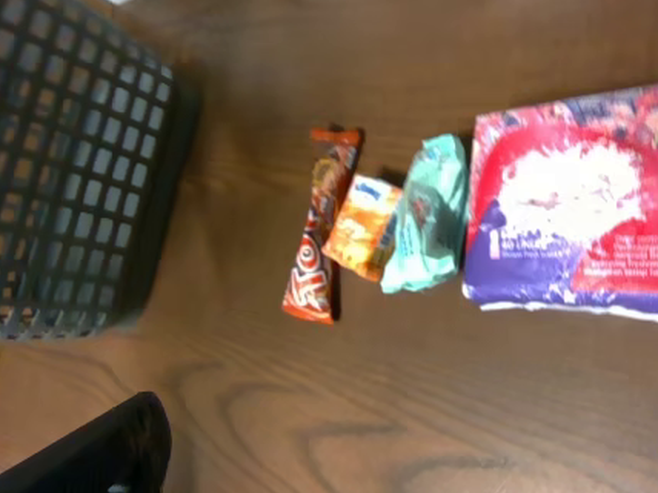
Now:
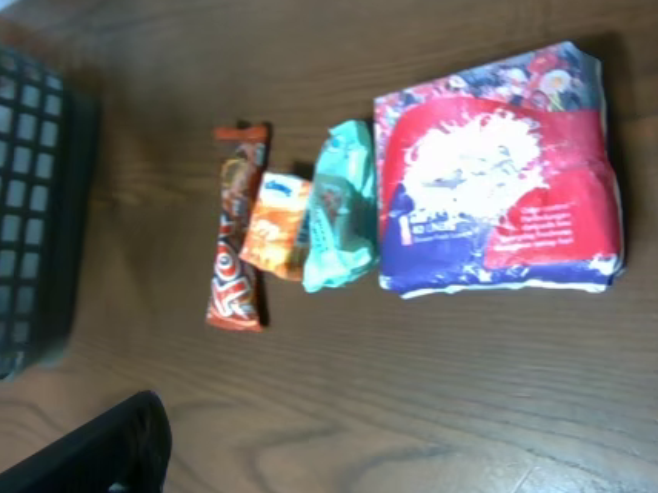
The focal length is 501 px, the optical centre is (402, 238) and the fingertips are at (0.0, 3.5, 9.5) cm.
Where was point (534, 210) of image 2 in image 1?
[627, 240]
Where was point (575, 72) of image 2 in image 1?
out of view
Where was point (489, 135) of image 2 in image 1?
[590, 163]
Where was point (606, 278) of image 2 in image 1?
out of view
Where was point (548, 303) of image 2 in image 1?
[627, 332]
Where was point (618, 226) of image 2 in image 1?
out of view
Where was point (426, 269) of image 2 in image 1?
[511, 283]
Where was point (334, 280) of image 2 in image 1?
[413, 284]
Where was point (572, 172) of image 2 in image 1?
out of view
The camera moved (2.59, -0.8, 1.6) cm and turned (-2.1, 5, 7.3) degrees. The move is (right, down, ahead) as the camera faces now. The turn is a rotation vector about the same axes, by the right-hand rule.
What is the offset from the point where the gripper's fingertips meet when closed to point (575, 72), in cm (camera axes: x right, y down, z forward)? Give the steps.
Match in image 1: out of view, so can't triangulate
Depth ≈ 24.9 cm
Right of the camera = (x - centre x) × depth / focal length = (575 - 402) × 24.9 / 501 = 8.6 cm
Down from the camera = (y - centre y) × depth / focal length = (72 - 238) × 24.9 / 501 = -8.3 cm
Offset = (right, down, depth) - fingertips = (8.6, -8.3, 24.9) - (0.0, 3.5, 9.5) = (8.6, -11.8, 15.4) cm
Is that point where the fingertips would close? no
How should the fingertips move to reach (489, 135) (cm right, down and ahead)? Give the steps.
Match in image 1: (590, 163)
Lens distortion: small
Corrected for the turn = (590, 163) rotated by (2.1, -5, -7.3) degrees = (531, 126)
Disparity in x = 531 - 489 = 42 px
Pixels from centre = 531 - 402 = 129 px
Depth = (focal length × move right - pixels from centre × move ahead) / disparity = (501 × 2.59 - 129 × 1.6) / 42 = (1297.59 - 206.4) / 42 = 1091.19 / 42 = 26.0 cm
Right of the camera = (x - centre x) × depth / focal length = (489 - 402) × 26.0 / 501 = 4.5 cm
Down from the camera = (y - centre y) × depth / focal length = (135 - 238) × 26.0 / 501 = -5.3 cm
Offset = (right, down, depth) - fingertips = (4.5, -5.3, 26.0) - (0.0, 3.5, 9.5) = (4.5, -8.8, 16.5) cm
Is that point where the fingertips would close? no
